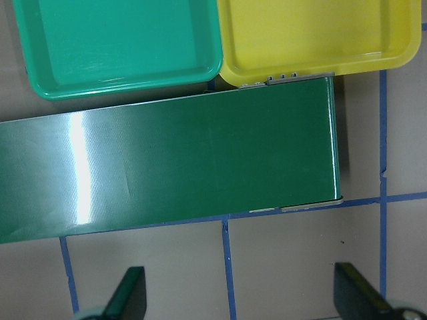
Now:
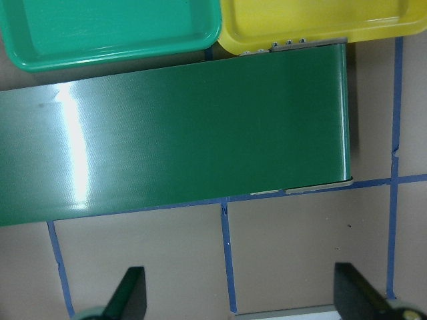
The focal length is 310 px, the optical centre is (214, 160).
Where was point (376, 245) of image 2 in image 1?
[368, 261]
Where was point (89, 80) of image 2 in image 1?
[105, 109]
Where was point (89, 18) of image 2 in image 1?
[104, 53]
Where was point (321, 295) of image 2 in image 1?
[318, 309]
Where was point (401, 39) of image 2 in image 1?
[385, 71]
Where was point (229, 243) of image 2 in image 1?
[229, 258]
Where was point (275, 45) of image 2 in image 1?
[270, 78]
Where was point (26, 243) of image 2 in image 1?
[39, 258]
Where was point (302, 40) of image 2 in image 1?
[294, 74]
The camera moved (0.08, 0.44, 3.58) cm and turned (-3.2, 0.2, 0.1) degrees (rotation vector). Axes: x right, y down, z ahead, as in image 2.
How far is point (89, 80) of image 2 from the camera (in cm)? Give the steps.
Same point in image 1: (105, 109)
Lens distortion: small
Corrected for the turn = (105, 109) rotated by (3.2, -0.2, -0.1) degrees = (102, 91)
Shift in x = 102 - 89 = 13 px
Pixels from centre = 102 - 214 = -112 px
Depth = (focal length · move right - pixels from centre · move ahead) / shift = (310 · 0.08 - (-112) · 3.58) / 13 = (24.8 - (-400.96)) / 13 = 425.76 / 13 = 32.8 cm
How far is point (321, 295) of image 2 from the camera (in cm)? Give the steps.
Same point in image 1: (318, 309)
Lens distortion: small
Corrected for the turn = (318, 309) rotated by (3.2, -0.2, -0.1) degrees = (314, 288)
Shift in x = 314 - 321 = -7 px, too small to triangulate
Depth by eye ≈ 47.3 cm
